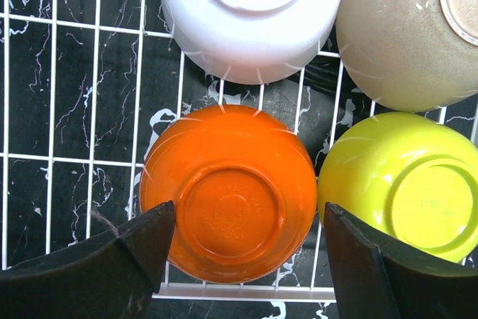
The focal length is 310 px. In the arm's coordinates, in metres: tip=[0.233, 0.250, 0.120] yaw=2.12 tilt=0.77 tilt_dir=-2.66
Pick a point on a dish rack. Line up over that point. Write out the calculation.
Dish rack: at (312, 293)
Going straight down, the gripper lands at: (247, 207)
Gap right in the image ≈ 0.059 m
Gap up in the image ≈ -0.102 m
Image right, in the arm's axes = (cos(yaw), sin(yaw)) = (cos(2.12), sin(2.12)) = (-0.522, 0.853)
Image up, in the arm's axes = (-sin(yaw), cos(yaw)) = (-0.853, -0.522)
Move = gap right · image right + gap up · image up = 0.059 · (-0.522, 0.853) + (-0.102) · (-0.853, -0.522) = (0.056, 0.104) m
Goal = tip + move = (0.233, 0.250) + (0.056, 0.104) = (0.289, 0.354) m
Length of the move = √(0.056² + 0.104²) = 0.118 m
Lined up before the move (within 0.02 m)? 0.118 ≥ 0.02, so no
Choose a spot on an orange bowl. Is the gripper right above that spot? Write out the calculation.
Orange bowl: at (228, 166)
Going straight down, the gripper lands at: (247, 207)
Gap right in the image ≈ -0.008 m
Gap up in the image ≈ 0.021 m
Image right, in the arm's axes = (cos(yaw), sin(yaw)) = (cos(2.12), sin(2.12)) = (-0.522, 0.853)
Image up, in the arm's axes = (-sin(yaw), cos(yaw)) = (-0.853, -0.522)
Move = gap right · image right + gap up · image up = -0.008 · (-0.522, 0.853) + 0.021 · (-0.853, -0.522) = (-0.014, -0.018) m
Goal = tip + move = (0.233, 0.250) + (-0.014, -0.018) = (0.219, 0.232) m
Length of the move = √((-0.014)² + (-0.018)²) = 0.023 m
Lined up (within 0.02 m)? 0.023 ≥ 0.02, so no
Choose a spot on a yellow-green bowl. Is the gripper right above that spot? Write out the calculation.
Yellow-green bowl: at (406, 175)
Going straight down, the gripper lands at: (247, 207)
Gap right in the image ≈ 0.086 m
Gap up in the image ≈ 0.014 m
Image right, in the arm's axes = (cos(yaw), sin(yaw)) = (cos(2.12), sin(2.12)) = (-0.522, 0.853)
Image up, in the arm's axes = (-sin(yaw), cos(yaw)) = (-0.853, -0.522)
Move = gap right · image right + gap up · image up = 0.086 · (-0.522, 0.853) + 0.014 · (-0.853, -0.522) = (-0.057, 0.066) m
Goal = tip + move = (0.233, 0.250) + (-0.057, 0.066) = (0.176, 0.316) m
Length of the move = √((-0.057)² + 0.066²) = 0.087 m
Lined up (within 0.02 m)? 0.087 ≥ 0.02, so no
